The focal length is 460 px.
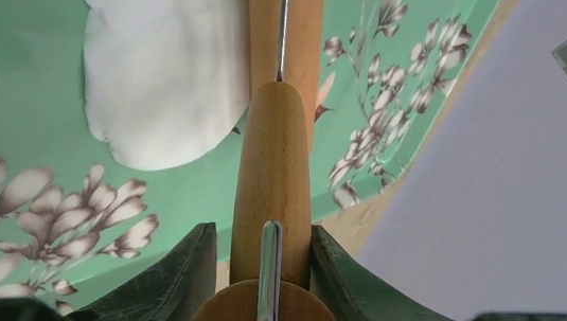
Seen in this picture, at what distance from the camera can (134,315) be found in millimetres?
74

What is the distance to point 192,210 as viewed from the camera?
0.27 m

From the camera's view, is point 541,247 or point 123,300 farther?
point 541,247

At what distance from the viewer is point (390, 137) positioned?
44.7 centimetres

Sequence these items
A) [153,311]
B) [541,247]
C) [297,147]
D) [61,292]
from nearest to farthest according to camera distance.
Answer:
[153,311]
[297,147]
[61,292]
[541,247]

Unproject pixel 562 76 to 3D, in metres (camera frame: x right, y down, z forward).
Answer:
(0.315, -0.095, 0.528)

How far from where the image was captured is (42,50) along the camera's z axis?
0.15m

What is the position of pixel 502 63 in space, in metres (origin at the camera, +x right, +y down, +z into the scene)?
(0.264, -0.118, 0.561)

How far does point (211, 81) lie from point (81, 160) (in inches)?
2.66

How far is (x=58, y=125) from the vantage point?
0.17 meters

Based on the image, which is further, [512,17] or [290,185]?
[512,17]

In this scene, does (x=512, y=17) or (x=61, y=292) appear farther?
(x=512, y=17)

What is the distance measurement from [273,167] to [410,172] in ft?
1.60

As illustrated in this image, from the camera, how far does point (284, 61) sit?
0.20m

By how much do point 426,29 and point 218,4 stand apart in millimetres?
231

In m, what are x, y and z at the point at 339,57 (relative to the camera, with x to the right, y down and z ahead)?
(0.036, -0.066, 0.297)

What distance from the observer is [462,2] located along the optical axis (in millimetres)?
394

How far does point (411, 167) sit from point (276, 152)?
47.9 cm

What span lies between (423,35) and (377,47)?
6.8 centimetres

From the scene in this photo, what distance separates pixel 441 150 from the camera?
0.59 meters

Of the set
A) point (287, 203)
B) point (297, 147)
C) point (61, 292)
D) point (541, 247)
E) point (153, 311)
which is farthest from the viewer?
point (541, 247)

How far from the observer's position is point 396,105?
41.5cm

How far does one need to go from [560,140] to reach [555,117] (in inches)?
1.07
